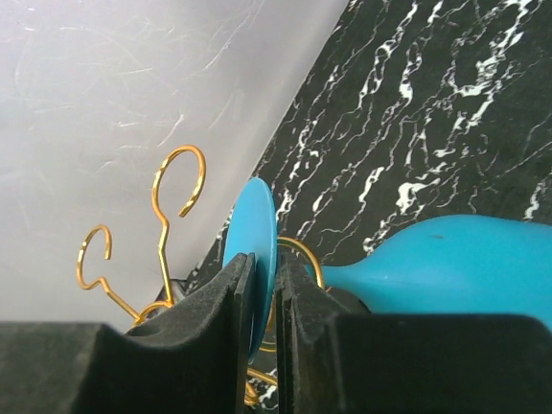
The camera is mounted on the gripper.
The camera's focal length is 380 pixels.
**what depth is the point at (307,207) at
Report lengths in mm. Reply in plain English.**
Seen from the camera, the point at (307,207) lies at a depth of 545mm.

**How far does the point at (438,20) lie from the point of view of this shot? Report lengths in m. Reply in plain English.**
Relative to the camera, the point at (438,20) sits at a depth of 0.477m.

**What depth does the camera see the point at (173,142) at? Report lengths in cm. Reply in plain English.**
The point at (173,142) lies at roughly 57.2cm from the camera.

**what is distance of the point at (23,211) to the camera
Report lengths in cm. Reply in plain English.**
The point at (23,211) appears at a camera distance of 49.9cm.

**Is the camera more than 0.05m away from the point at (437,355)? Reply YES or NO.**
NO

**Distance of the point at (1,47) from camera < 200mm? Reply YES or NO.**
NO

